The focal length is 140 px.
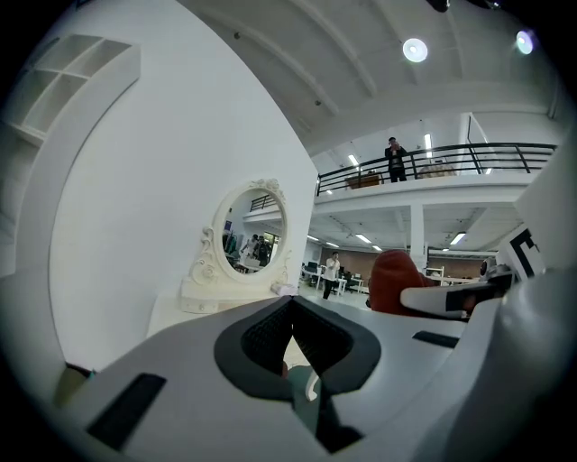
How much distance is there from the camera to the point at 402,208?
2222mm

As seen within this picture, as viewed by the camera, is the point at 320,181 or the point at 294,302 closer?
the point at 294,302

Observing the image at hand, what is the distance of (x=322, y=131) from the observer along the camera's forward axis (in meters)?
3.893

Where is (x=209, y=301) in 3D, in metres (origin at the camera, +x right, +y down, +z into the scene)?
(-0.371, 0.339, 0.531)

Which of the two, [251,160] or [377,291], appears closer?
[377,291]

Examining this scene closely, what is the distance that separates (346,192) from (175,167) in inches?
126.63

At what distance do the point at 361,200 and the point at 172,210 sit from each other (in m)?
3.135

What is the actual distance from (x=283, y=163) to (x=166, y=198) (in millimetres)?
817

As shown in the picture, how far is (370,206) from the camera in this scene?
259.0 centimetres

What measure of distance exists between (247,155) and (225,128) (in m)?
0.219

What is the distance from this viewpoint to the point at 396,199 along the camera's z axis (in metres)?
2.201

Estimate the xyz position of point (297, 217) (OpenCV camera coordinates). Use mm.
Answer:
(65, -88, 1106)

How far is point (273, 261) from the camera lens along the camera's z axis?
94.1 centimetres

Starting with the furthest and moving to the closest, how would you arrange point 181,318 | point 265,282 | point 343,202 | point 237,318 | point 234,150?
point 343,202 > point 265,282 > point 234,150 > point 181,318 > point 237,318

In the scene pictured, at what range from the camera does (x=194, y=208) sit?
595mm

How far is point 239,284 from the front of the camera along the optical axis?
2.468 ft

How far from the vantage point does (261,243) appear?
905 millimetres
